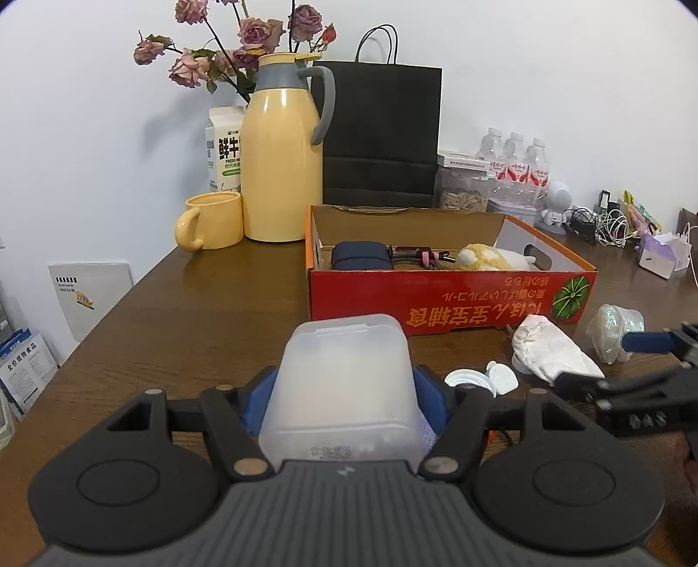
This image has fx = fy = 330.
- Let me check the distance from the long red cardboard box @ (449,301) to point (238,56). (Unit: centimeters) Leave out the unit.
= 50.3
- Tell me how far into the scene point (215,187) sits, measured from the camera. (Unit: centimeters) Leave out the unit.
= 56.2
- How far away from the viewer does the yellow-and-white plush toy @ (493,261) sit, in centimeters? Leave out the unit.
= 34.4
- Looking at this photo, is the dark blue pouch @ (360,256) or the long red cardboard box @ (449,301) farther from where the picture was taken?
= dark blue pouch
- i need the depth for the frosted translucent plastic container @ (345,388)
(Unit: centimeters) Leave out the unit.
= 10.9
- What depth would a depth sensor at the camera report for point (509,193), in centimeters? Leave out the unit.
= 67.3
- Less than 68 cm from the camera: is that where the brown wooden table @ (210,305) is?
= yes
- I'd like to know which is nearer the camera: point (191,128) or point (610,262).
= point (610,262)
